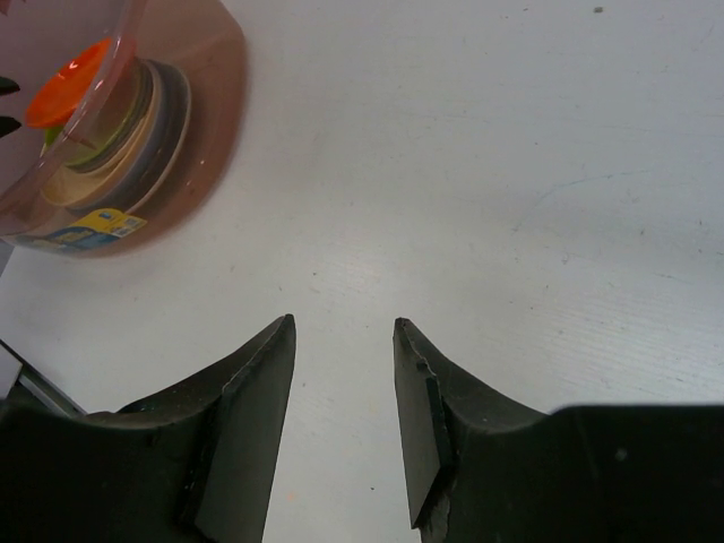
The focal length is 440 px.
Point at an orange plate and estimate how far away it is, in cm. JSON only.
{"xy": [51, 115], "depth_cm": 47.6}
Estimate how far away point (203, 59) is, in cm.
55.2
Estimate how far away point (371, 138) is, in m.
0.396
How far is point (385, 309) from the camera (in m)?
0.345
